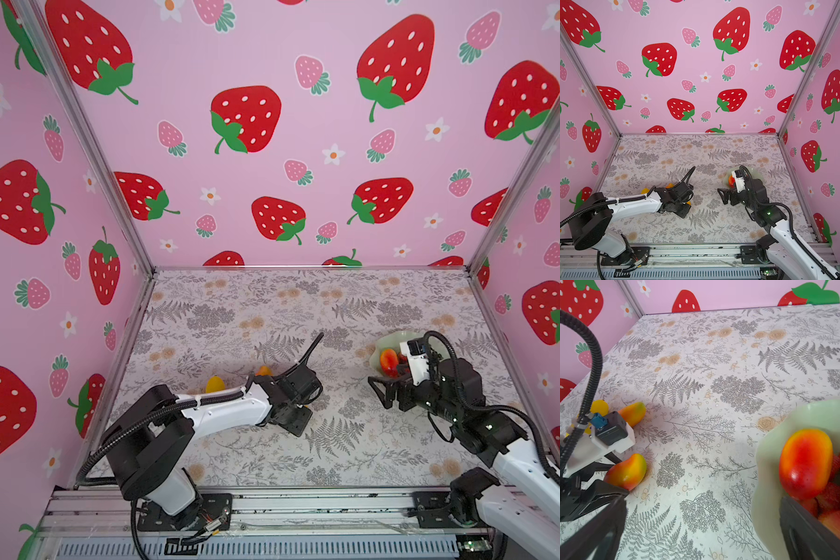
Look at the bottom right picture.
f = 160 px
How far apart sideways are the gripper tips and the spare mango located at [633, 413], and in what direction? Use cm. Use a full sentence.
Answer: The lateral offset of the spare mango located at [633, 413] from the gripper fingertips is 15.6 centimeters left.
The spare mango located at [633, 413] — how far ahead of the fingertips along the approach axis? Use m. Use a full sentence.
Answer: The forward distance from the fingertips along the gripper's pointing direction to the spare mango located at [633, 413] is 0.265 meters.
